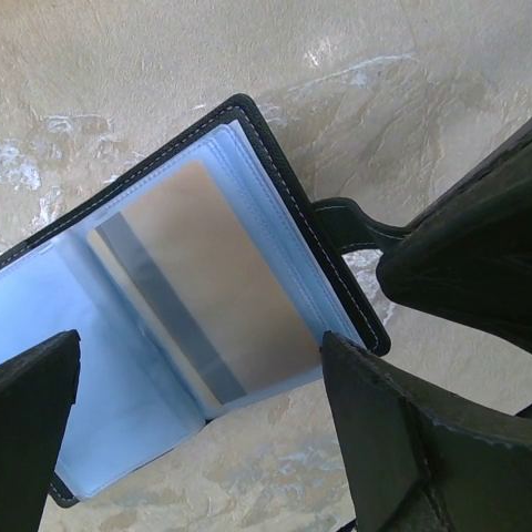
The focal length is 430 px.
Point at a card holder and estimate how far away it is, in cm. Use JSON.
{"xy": [305, 211], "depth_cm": 13.9}
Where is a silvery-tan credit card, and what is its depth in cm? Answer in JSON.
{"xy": [216, 277], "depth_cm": 15.3}
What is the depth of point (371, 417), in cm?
10.1
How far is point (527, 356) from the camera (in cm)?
18.8
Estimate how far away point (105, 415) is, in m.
0.171
